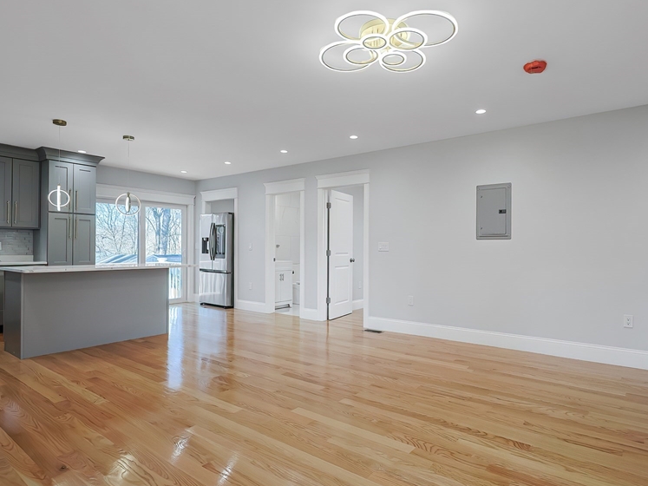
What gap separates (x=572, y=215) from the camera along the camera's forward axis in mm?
3918

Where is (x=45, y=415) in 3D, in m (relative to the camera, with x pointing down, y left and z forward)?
(1.19, 1.91, 2.78)

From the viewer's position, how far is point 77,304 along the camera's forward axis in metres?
4.65

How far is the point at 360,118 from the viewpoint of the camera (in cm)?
420

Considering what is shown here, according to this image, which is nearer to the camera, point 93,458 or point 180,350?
point 93,458

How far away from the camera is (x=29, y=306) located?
430 cm

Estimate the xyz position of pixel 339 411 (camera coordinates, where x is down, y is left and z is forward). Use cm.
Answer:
(122, -12, 272)

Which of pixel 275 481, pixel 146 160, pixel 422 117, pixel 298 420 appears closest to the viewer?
pixel 275 481

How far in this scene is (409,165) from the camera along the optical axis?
5.22m

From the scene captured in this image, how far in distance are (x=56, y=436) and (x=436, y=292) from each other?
4031mm

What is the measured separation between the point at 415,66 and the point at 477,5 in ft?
1.94

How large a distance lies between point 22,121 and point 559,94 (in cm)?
582

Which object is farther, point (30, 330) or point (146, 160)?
point (146, 160)

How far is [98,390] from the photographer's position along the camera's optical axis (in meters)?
3.22

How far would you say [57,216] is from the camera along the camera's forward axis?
20.2 feet

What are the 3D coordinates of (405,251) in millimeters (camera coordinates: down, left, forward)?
(119, -1167, 5248)

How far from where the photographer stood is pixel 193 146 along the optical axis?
219 inches

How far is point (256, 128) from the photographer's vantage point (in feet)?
15.3

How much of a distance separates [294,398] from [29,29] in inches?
124

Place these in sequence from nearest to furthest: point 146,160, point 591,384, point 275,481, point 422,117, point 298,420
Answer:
point 275,481 → point 298,420 → point 591,384 → point 422,117 → point 146,160

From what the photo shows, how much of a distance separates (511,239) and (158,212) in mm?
6678

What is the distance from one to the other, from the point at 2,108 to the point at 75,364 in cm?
279

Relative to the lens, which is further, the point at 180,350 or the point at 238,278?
the point at 238,278
